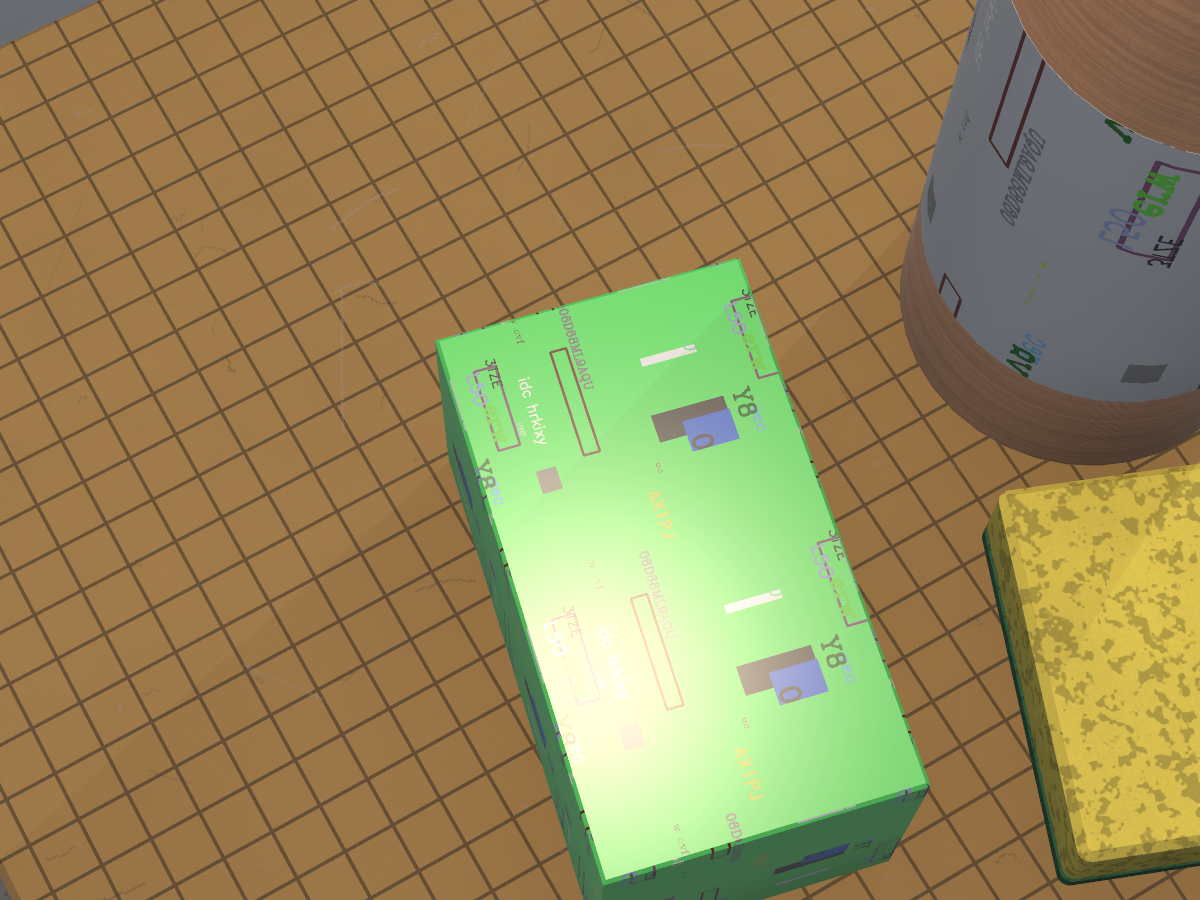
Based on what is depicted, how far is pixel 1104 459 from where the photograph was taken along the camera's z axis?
1.967ft

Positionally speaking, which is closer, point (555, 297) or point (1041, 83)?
point (1041, 83)

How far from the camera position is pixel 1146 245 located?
0.495 meters

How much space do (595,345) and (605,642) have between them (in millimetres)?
66

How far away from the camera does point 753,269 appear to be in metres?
0.621

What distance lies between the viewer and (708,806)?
0.499m

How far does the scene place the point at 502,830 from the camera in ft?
1.866

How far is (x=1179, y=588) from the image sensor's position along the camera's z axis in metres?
0.563

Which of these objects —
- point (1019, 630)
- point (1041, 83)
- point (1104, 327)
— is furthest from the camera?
point (1019, 630)

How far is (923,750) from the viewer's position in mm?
577

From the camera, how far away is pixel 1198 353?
544 mm

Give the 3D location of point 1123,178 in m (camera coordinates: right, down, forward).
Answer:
(0.099, -0.052, 0.476)

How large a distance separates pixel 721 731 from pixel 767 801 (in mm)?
17

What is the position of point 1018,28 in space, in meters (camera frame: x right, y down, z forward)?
(0.079, -0.079, 0.471)

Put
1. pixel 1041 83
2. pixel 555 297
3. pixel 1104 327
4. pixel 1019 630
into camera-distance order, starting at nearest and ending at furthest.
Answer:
pixel 1041 83 → pixel 1104 327 → pixel 1019 630 → pixel 555 297

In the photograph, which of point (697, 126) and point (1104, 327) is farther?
point (697, 126)

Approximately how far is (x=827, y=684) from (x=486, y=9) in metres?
0.226

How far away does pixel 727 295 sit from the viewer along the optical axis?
540 millimetres

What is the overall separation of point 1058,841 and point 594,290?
0.174 m

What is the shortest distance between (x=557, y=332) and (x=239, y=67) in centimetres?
15.2

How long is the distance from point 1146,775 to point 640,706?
0.394ft

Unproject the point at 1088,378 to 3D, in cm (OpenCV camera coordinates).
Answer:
(10.9, -1.6, 55.7)
